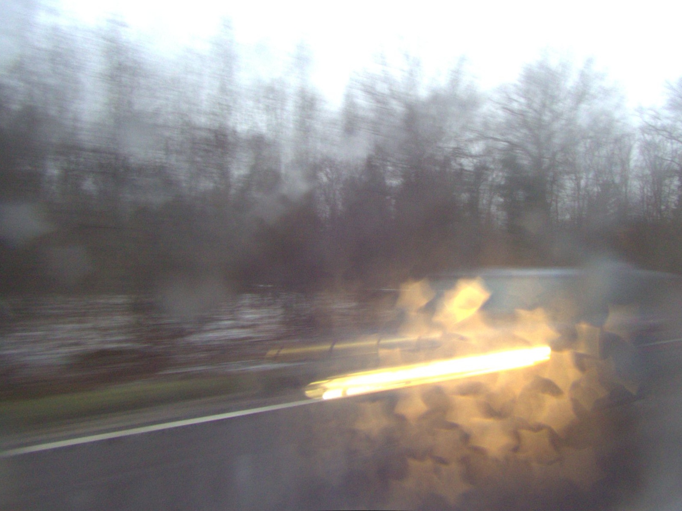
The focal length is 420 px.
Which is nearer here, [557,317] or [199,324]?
[557,317]

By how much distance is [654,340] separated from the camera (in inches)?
162

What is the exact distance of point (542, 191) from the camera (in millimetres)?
19199

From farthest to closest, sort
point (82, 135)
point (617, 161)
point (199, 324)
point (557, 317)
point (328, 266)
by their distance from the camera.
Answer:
point (617, 161), point (328, 266), point (199, 324), point (82, 135), point (557, 317)

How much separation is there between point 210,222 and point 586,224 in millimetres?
14978

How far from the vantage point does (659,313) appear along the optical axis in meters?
4.20

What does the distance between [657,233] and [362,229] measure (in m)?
17.4

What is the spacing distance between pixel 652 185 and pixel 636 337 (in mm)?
26977

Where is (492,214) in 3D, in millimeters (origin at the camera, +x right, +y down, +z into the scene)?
(7499, -1946, 20280)

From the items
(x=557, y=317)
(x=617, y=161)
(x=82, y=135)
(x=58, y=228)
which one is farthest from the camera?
(x=617, y=161)

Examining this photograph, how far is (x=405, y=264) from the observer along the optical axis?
12943 millimetres

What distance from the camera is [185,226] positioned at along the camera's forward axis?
9699 mm

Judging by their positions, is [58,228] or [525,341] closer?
[525,341]

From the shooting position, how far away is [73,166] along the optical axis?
361 inches

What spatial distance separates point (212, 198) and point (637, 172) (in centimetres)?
2231

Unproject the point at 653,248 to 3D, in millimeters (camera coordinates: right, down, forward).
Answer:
(15431, -345, 19855)

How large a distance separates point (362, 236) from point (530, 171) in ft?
34.1

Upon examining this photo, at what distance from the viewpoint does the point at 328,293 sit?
12.3 m

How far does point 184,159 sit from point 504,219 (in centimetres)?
1507

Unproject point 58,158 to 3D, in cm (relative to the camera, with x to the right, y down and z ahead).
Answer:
(-594, -198, 924)

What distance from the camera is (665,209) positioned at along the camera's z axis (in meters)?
24.2

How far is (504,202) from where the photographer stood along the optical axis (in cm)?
1957

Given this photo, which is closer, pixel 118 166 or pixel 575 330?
pixel 575 330
